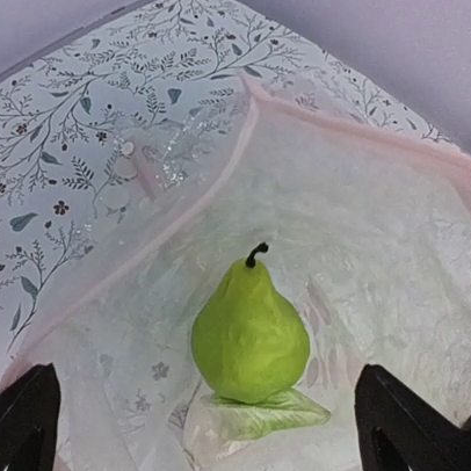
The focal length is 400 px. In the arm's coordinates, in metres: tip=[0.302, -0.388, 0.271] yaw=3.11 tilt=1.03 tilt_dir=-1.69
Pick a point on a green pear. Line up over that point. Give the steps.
Green pear: at (250, 337)
Spot straight below the gripper: (162, 411)
Gap right in the image ≈ 0.037 m
Gap up in the image ≈ 0.036 m
Image right, in the arm's axes = (cos(yaw), sin(yaw)) = (cos(3.11), sin(3.11)) = (-1.000, 0.032)
Image up, in the arm's axes = (-sin(yaw), cos(yaw)) = (-0.032, -1.000)
Move = gap right * image right + gap up * image up = 0.037 * (-1.000, 0.032) + 0.036 * (-0.032, -1.000) = (-0.038, -0.035) m
Target = tip + move = (0.302, -0.388) + (-0.038, -0.035) = (0.264, -0.423) m
Length of the move = sqrt((-0.038)^2 + (-0.035)^2) = 0.052 m
Lined up before the move (within 0.02 m)? 0.052 >= 0.02, so no
